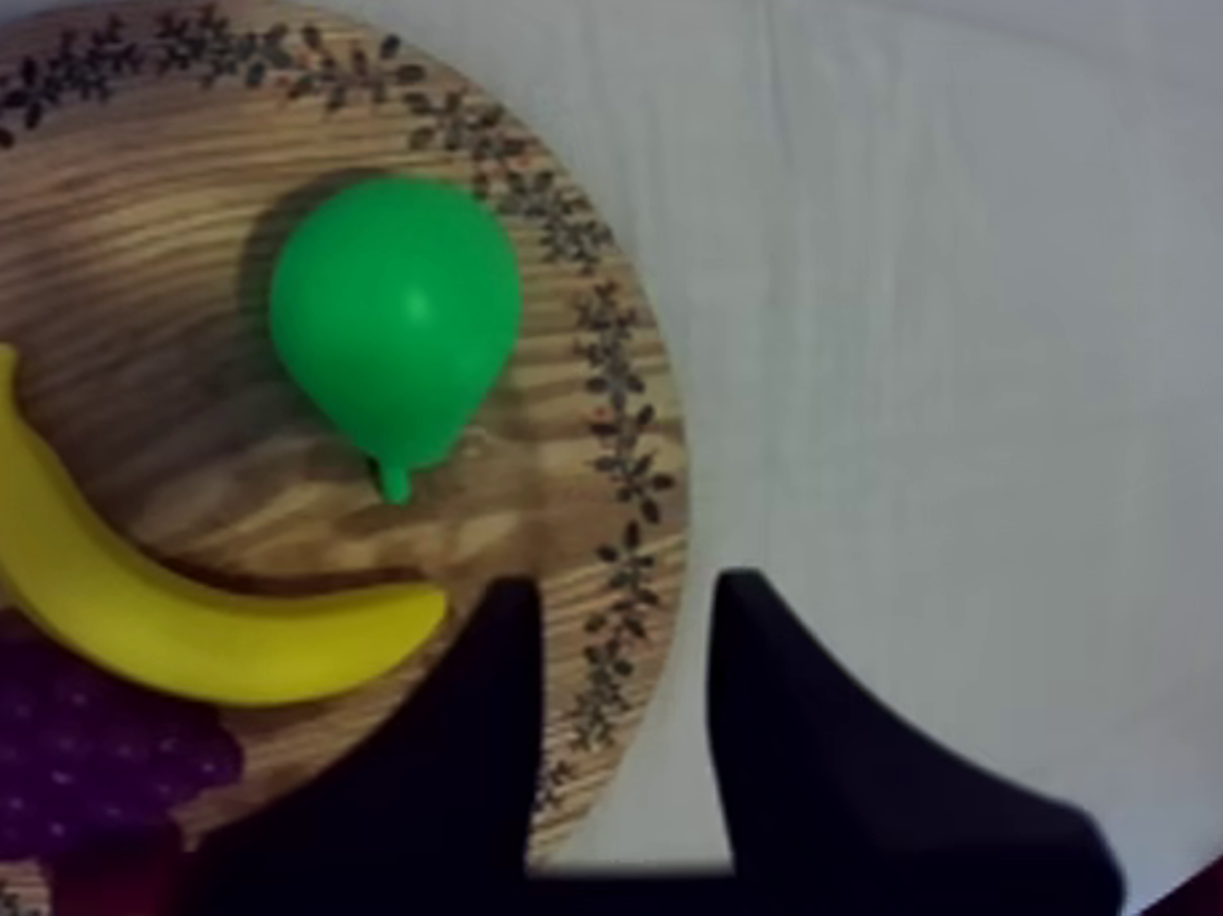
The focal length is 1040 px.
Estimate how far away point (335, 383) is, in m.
0.271
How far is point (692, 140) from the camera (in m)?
0.361
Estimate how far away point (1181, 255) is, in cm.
50.2
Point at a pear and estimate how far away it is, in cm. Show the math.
Position in the image: (401, 313)
Endpoints: (320, 202), (479, 407)
Apparent span = √((479 - 320)² + (407 - 202)²) = 259 px
Real span ≈ 7.1 cm
Distance from the camera = focal length × real span / apparent span = 1040 × 7.1 / 259 = 28.5 cm
